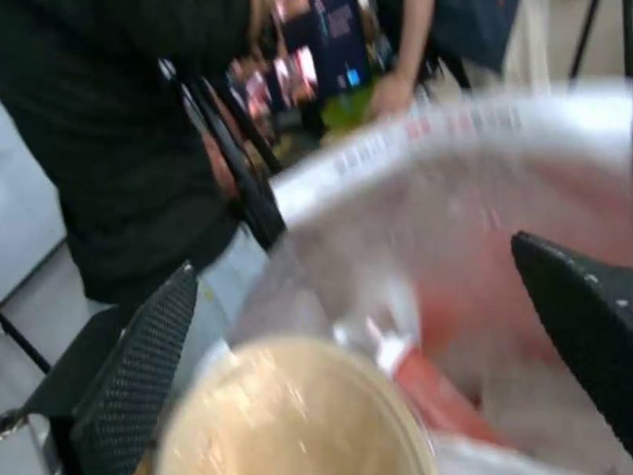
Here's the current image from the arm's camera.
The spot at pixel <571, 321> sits 0.09 m from the camera.
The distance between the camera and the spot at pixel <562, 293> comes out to 0.09 m.
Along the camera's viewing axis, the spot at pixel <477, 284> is 0.35 m out.
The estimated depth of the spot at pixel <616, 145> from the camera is 0.22 m.
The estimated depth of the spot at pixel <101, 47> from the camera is 0.56 m.
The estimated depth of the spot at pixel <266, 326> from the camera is 0.31 m.
